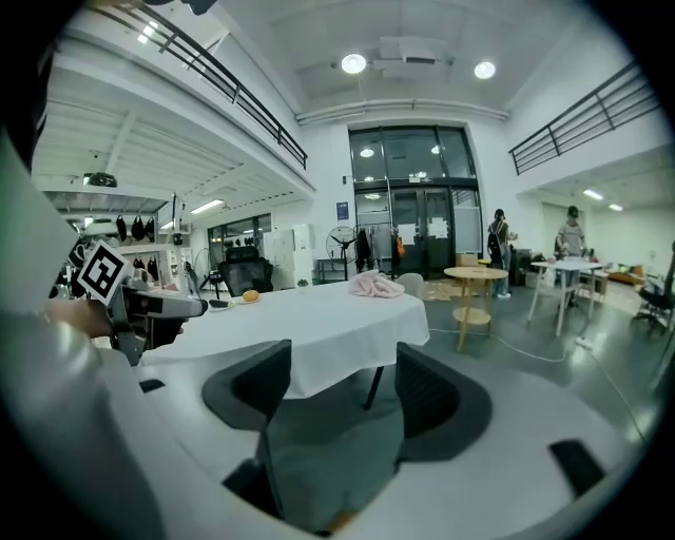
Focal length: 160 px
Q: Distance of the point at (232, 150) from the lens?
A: 153 cm
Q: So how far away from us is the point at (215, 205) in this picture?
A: 299 cm
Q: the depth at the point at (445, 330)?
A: 152 cm
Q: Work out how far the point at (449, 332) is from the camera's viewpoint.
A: 147 cm
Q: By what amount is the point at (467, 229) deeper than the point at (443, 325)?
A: 178 cm
